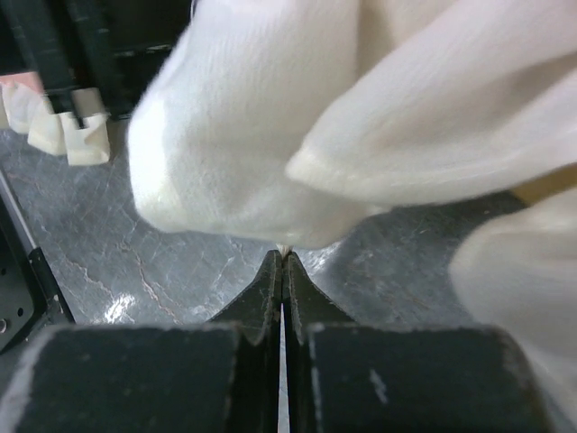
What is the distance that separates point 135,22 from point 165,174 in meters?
0.090

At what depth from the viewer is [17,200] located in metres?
0.295

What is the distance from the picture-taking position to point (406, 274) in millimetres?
170

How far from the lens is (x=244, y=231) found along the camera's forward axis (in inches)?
3.88

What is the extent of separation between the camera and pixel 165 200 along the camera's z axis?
0.278 ft

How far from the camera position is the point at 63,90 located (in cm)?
11.7

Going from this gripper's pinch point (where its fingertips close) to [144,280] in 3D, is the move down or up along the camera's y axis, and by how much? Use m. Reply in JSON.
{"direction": "down", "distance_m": 0.023}

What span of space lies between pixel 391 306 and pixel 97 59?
162 millimetres

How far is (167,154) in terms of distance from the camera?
0.082m

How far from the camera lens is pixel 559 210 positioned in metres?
0.078

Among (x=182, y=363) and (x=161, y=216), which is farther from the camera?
(x=161, y=216)

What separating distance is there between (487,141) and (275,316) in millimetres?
60

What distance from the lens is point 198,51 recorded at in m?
0.077

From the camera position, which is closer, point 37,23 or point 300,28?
point 300,28

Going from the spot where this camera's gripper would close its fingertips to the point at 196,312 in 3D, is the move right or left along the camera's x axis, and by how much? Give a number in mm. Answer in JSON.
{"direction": "left", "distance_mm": 52}

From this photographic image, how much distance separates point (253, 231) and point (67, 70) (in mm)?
84

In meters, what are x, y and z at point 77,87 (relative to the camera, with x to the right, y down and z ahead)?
(-0.072, -0.044, 0.119)

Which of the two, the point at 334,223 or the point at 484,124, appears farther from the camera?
the point at 334,223

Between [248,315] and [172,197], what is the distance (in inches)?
1.33

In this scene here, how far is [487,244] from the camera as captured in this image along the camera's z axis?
8.3cm

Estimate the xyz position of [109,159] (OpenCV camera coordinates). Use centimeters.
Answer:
(-13.2, -4.3, 26.1)

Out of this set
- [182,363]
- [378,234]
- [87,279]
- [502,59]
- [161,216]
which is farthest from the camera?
[87,279]

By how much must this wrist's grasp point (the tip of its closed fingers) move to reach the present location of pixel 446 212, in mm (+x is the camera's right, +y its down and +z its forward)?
(79, -20, 19)

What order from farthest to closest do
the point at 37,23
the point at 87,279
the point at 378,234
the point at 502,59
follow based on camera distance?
the point at 87,279, the point at 378,234, the point at 37,23, the point at 502,59

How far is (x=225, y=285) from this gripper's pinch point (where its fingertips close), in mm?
69

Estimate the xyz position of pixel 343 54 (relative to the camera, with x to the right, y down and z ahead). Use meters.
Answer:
(0.012, -0.036, 0.078)

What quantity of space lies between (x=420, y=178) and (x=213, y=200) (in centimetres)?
4.9
